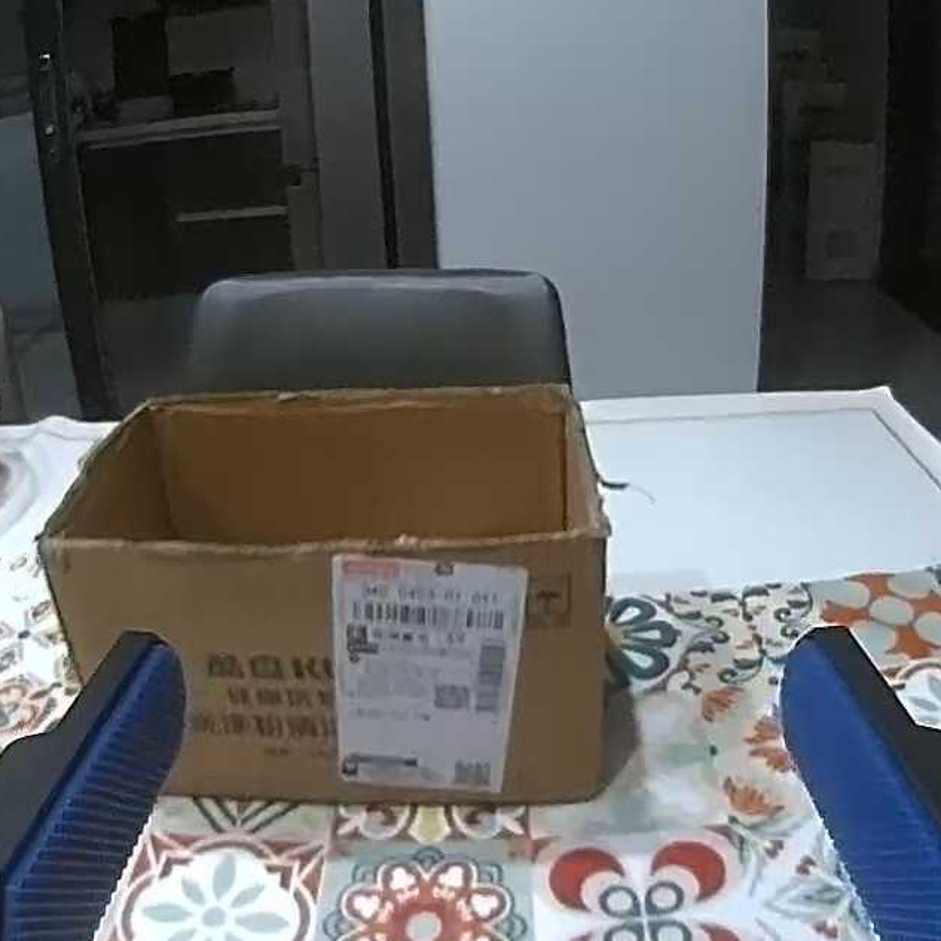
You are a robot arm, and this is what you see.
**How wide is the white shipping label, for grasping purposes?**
7.5 centimeters

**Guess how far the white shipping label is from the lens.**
35.4 centimeters

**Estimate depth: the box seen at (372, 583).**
34.4 centimeters

